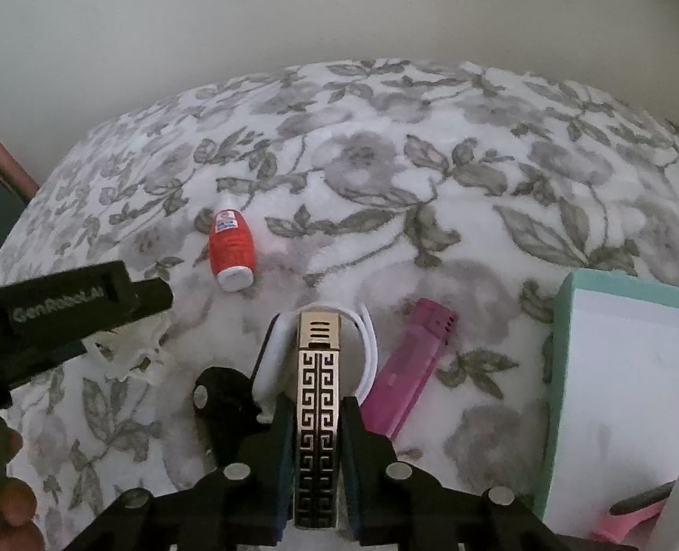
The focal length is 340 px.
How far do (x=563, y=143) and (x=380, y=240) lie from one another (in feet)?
0.556

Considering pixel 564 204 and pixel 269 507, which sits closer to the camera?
pixel 269 507

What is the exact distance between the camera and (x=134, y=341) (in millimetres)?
150

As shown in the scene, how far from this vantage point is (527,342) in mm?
137

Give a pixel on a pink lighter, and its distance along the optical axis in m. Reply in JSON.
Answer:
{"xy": [412, 366], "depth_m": 0.137}

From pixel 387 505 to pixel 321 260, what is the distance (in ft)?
0.461

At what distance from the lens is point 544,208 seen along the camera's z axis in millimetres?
172

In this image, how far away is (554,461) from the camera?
0.083 metres

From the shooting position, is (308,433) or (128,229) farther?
(128,229)

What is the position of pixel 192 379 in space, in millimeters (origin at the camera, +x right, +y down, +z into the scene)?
(-81, 56, 167)

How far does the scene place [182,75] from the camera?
446 millimetres

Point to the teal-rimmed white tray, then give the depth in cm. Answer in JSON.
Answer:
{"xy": [558, 371], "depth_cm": 10.9}

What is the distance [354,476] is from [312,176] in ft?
0.651

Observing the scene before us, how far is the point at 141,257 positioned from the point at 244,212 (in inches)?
3.62

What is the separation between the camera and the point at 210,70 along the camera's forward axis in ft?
1.410

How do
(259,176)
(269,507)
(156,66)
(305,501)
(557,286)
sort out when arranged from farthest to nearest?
(156,66) → (259,176) → (557,286) → (305,501) → (269,507)

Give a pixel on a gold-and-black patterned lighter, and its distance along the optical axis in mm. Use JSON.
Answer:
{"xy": [316, 410], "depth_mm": 105}

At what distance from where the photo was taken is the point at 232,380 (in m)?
0.134

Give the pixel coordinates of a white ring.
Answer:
(369, 353)

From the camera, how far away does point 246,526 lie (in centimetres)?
5.5

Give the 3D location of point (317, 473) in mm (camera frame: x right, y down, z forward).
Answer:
(-6, 64, 96)
